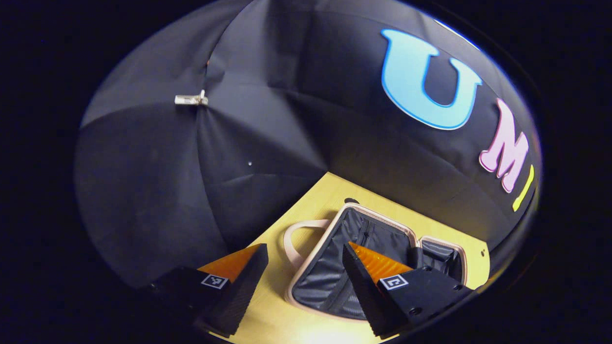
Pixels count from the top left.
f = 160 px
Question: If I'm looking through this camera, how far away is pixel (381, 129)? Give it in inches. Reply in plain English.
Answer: From the viewpoint of this photo, pixel (381, 129) is 15.8 inches away.

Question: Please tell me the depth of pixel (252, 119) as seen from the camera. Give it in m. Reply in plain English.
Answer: Measured from the camera, pixel (252, 119) is 0.448 metres away.

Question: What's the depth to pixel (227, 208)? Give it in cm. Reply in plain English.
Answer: Pixel (227, 208) lies at roughly 52.2 centimetres from the camera.

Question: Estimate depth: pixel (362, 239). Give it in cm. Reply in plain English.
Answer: The camera sees pixel (362, 239) at a depth of 30.3 centimetres.

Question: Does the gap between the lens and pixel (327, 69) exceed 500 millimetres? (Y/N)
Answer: N.

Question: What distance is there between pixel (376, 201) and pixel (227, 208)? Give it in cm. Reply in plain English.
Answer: A straight line from pixel (376, 201) to pixel (227, 208) would be 56.8 centimetres long.

